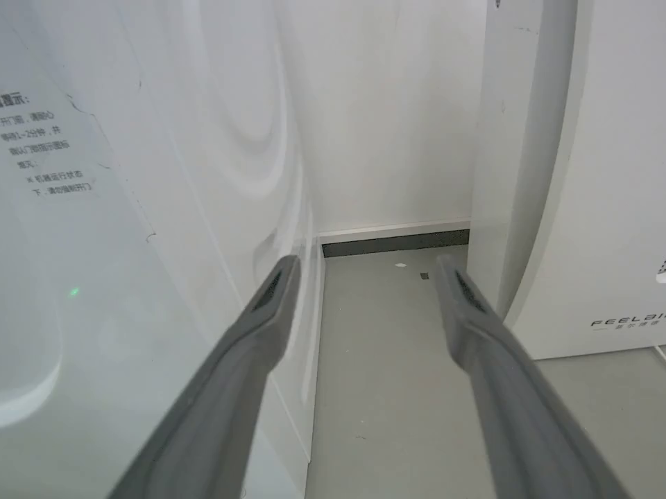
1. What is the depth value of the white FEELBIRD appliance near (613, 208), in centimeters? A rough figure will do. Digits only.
33
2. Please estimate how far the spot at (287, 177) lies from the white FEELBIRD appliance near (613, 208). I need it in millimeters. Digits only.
410
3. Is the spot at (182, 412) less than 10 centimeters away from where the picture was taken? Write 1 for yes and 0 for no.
1
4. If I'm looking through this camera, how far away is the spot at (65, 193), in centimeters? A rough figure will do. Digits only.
17
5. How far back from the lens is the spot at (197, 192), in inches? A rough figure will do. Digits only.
9
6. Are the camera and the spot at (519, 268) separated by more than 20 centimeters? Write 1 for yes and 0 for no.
1
